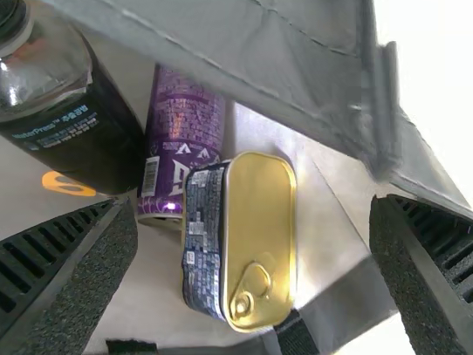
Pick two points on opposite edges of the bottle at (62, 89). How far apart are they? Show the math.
Actual size ≈ 6.2 cm
Edges: (24, 150), (90, 48)
Size in pixels = √((90 - 24)² + (150 - 48)²) = 121 px
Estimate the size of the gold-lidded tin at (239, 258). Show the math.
Actual size ≈ 10.2 cm
Edges: (239, 155), (239, 331)
Size in pixels = 331 - 155 = 176 px
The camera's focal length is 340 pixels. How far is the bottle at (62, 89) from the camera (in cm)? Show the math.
Distance = focal length × actual size / size in pixels = 340 × 6.2 / 121 = 17.4 cm
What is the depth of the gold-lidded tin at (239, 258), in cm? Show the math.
Distance = focal length × actual size / size in pixels = 340 × 10.2 / 176 = 19.7 cm
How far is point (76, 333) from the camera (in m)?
0.078
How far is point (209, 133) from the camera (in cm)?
24.3
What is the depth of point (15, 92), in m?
0.151
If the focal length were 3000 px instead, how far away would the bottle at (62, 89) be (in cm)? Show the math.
Distance = focal length × actual size / size in pixels = 3000 × 6.2 / 121 = 153.7 cm
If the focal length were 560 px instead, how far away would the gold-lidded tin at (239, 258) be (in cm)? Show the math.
Distance = focal length × actual size / size in pixels = 560 × 10.2 / 176 = 32.5 cm
